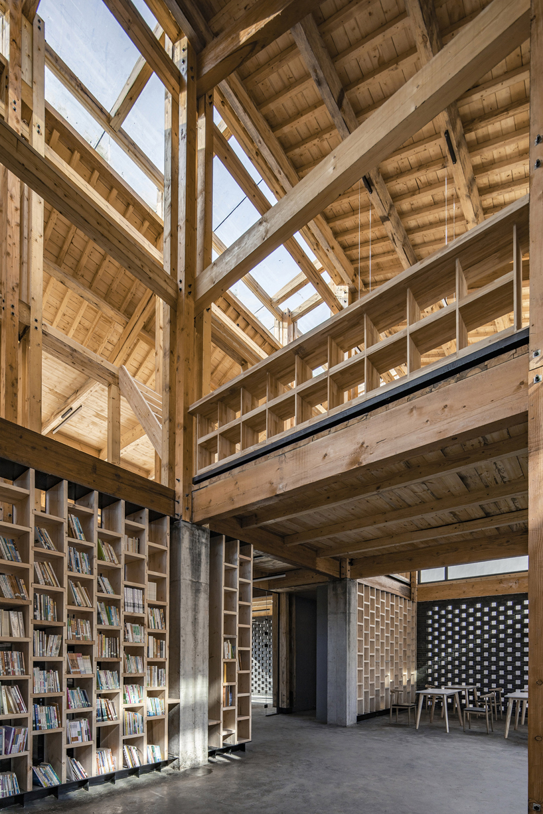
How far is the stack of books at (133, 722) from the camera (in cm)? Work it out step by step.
Opposite edges: (132, 711), (132, 734)
Physical span ≈ 20.8 cm
Apparent span = 734 − 711 = 23 px
Focal length ≈ 600 px
Distance from the camera = focal length × physical span / apparent span = 600 × 20.8 / 23 = 542.6 cm
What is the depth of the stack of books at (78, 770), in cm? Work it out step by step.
Opposite edges: (71, 757), (71, 781)
Physical span ≈ 18.7 cm
Apparent span = 781 − 757 = 24 px
Distance from the camera = focal length × physical span / apparent span = 600 × 18.7 / 24 = 467.5 cm
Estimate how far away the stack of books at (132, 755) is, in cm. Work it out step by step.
Opposite edges: (131, 745), (131, 768)
Physical span ≈ 20.1 cm
Apparent span = 768 − 745 = 23 px
Distance from the camera = focal length × physical span / apparent span = 600 × 20.1 / 23 = 524.3 cm
